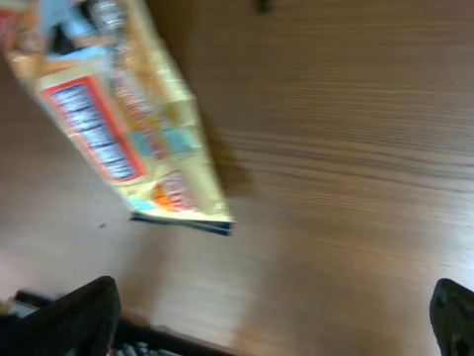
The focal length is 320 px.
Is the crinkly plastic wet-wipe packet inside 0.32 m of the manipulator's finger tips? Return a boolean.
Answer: True
